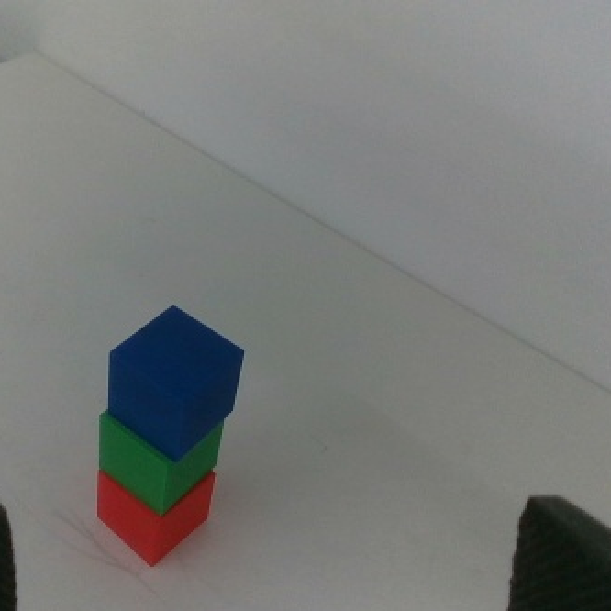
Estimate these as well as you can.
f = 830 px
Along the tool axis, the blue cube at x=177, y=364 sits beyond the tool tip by 28 centimetres.
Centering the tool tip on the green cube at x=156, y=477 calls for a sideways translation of 4 centimetres to the left.
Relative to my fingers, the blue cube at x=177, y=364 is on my left.
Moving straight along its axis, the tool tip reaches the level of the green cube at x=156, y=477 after 29 centimetres.
